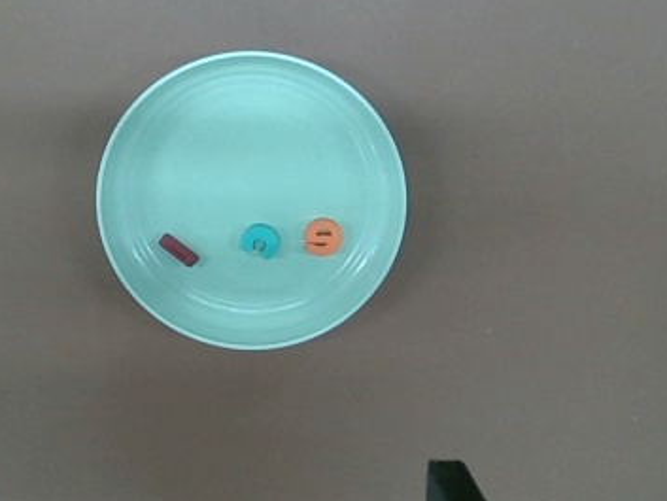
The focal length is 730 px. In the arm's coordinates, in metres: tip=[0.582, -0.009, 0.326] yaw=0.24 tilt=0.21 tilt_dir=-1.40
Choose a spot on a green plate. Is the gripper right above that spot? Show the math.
Green plate: at (242, 138)
Going straight down, the gripper lands at: (249, 145)
Offset right in the picture: about -0.004 m
Offset up in the picture: about 0.004 m
Picture right, in the arm's axes = (cos(yaw), sin(yaw)) = (cos(0.24), sin(0.24)) = (0.971, 0.238)
Picture up, in the arm's axes = (-sin(yaw), cos(yaw)) = (-0.238, 0.971)
Move = offset right * picture right + offset up * picture up = -0.004 * (0.971, 0.238) + 0.004 * (-0.238, 0.971) = (-0.005, 0.003) m
Target = tip + move = (0.582, -0.009) + (-0.005, 0.003) = (0.577, -0.006) m
Length of the move = sqrt((-0.005)^2 + 0.003^2) = 0.006 m
Lined up (within 0.02 m)? 0.006 < 0.02, so yes
